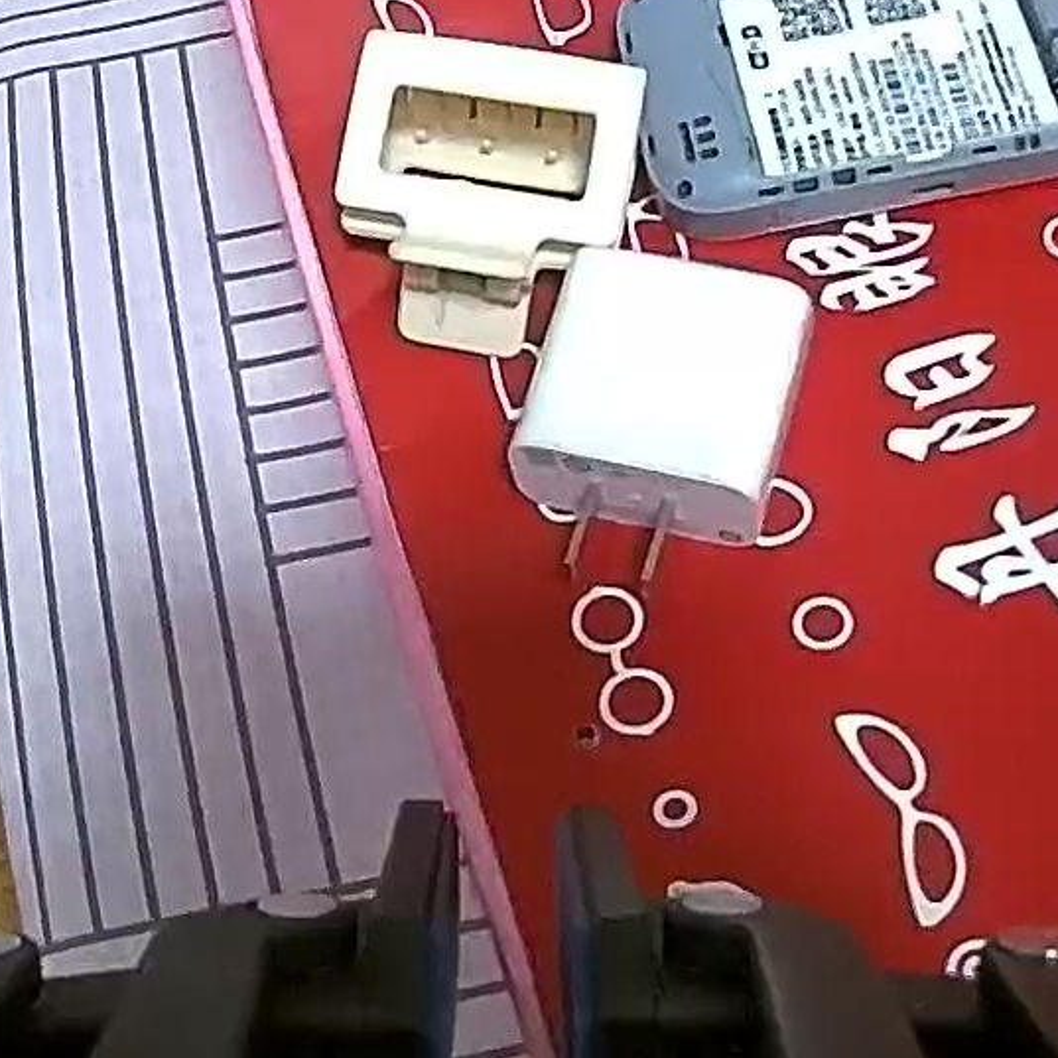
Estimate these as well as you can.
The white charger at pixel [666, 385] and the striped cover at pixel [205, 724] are 9.7cm apart.
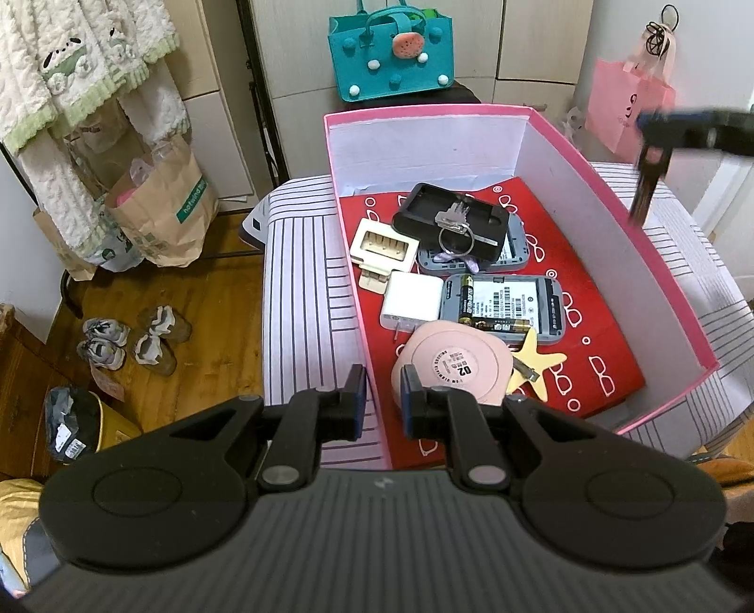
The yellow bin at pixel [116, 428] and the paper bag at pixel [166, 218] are 60.5cm apart.
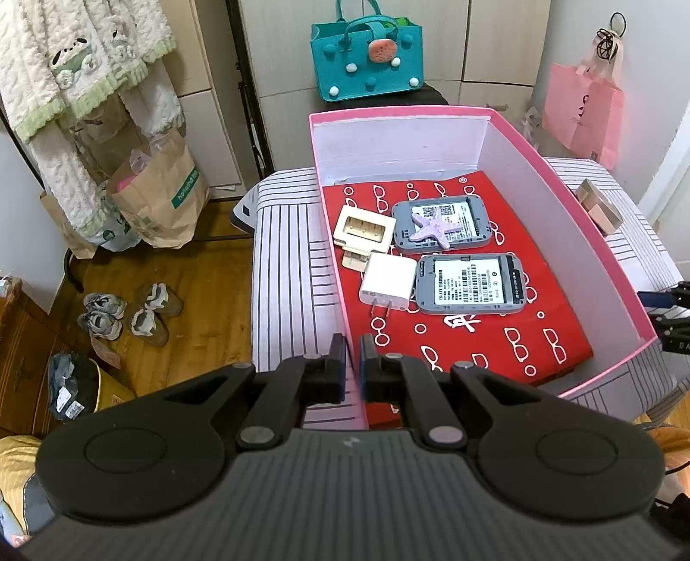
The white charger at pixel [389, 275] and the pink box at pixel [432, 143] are 16.8cm apart.
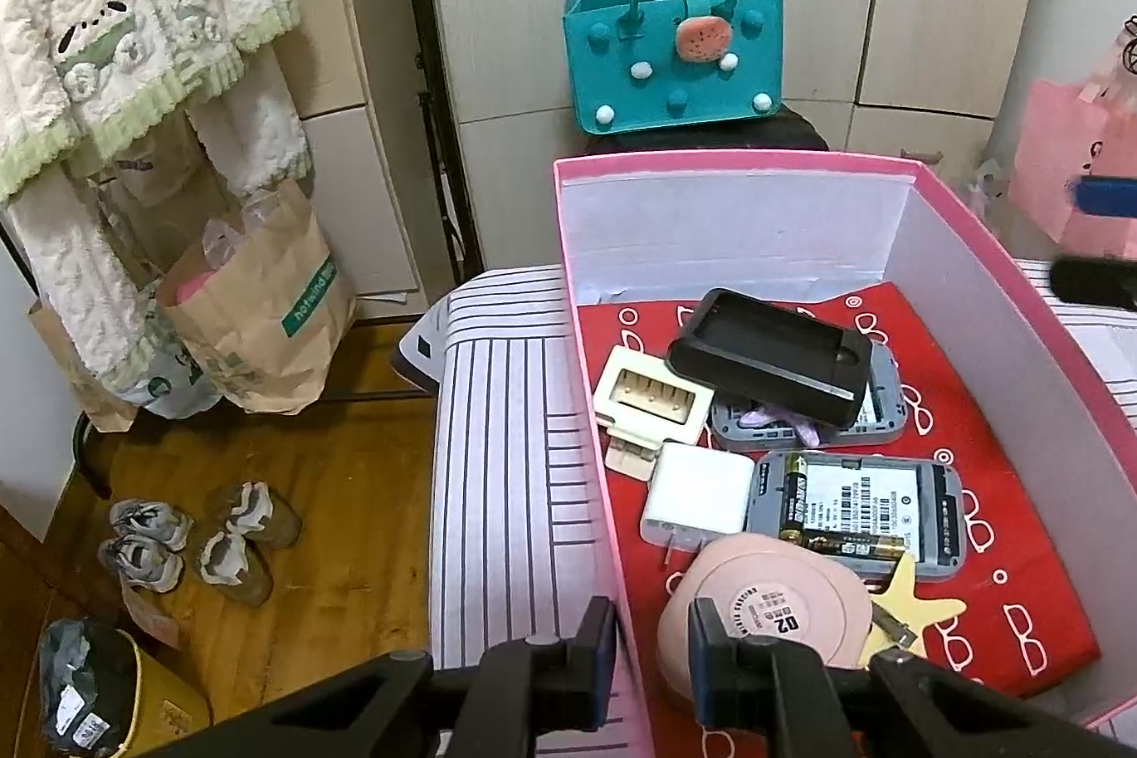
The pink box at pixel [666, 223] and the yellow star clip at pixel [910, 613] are 22.6cm apart.
